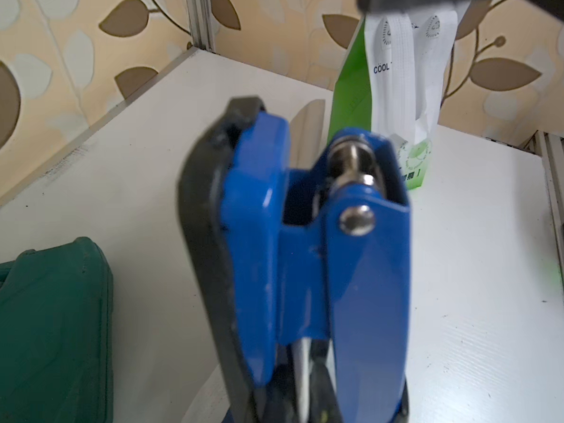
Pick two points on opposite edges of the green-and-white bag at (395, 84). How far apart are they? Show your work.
Physical size ≈ 12.3 cm
Opposite edges: (341, 71), (441, 96)
Size in pixels = √((441 - 341)² + (96 - 71)²) = 103 px
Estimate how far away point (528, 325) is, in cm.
37.1
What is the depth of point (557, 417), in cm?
31.5
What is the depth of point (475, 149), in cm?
55.5
